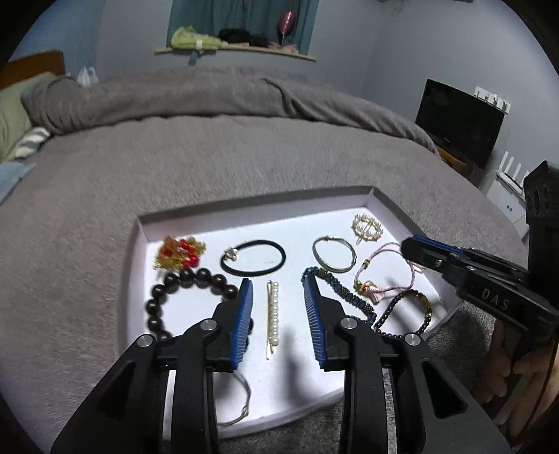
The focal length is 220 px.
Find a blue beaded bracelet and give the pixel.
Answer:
(342, 290)

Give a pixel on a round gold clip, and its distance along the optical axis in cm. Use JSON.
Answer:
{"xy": [367, 227], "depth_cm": 25.2}

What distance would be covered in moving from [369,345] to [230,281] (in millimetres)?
138

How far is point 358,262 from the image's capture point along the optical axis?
21.1 cm

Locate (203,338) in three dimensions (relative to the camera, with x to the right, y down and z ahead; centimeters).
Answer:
(-2.8, 3.9, 6.8)

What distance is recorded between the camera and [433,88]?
1.045 metres

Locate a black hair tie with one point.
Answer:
(253, 258)

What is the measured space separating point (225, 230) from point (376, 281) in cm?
16.4

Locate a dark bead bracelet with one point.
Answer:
(185, 278)

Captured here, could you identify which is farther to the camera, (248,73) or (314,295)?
(248,73)

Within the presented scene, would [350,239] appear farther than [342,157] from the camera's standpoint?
No

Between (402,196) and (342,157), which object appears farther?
(342,157)

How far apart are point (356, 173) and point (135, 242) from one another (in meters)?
0.367

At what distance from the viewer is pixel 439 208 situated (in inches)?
13.18

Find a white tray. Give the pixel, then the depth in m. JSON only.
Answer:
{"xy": [252, 206], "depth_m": 0.222}

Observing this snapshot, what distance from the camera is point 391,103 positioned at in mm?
1658

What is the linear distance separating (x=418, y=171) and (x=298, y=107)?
0.409m

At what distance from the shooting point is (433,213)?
313 millimetres

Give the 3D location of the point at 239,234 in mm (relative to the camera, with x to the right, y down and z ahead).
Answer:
(-41, 3, 221)

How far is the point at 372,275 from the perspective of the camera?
7.88 inches

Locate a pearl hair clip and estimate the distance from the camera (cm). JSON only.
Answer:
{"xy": [273, 314], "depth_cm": 16.0}

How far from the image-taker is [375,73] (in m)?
1.755

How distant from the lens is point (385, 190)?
1.121 ft
